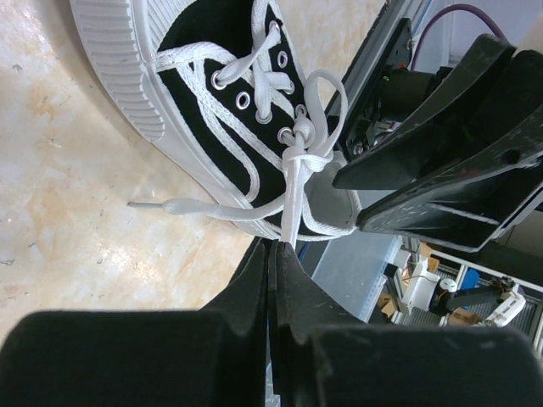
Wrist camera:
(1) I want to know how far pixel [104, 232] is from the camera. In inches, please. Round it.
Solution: I'd say 8 in.
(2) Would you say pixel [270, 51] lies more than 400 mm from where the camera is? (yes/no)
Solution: no
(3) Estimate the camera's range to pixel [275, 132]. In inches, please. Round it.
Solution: 8 in, roughly.
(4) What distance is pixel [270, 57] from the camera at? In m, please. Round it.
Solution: It's roughly 0.19 m from the lens.
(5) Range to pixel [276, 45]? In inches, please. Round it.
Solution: Estimated at 7 in.
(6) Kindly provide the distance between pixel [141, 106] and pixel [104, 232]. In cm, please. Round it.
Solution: 7 cm
